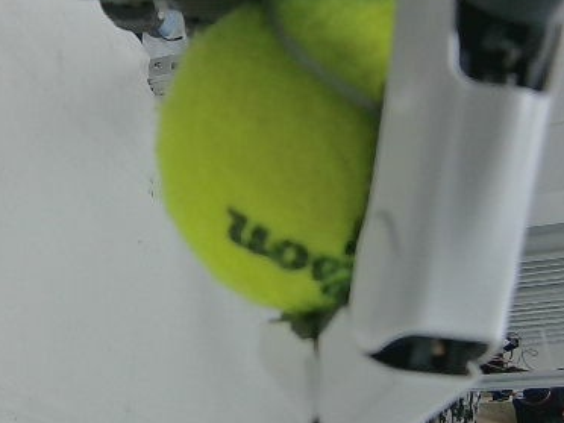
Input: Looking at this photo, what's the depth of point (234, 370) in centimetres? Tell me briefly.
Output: Roughly 80.7 centimetres.
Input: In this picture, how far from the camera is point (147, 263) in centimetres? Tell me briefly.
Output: Approximately 62.3 centimetres.
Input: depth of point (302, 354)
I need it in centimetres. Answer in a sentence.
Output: It's roughly 11.6 centimetres from the lens.
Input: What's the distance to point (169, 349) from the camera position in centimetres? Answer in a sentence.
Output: I'd estimate 64.3 centimetres.
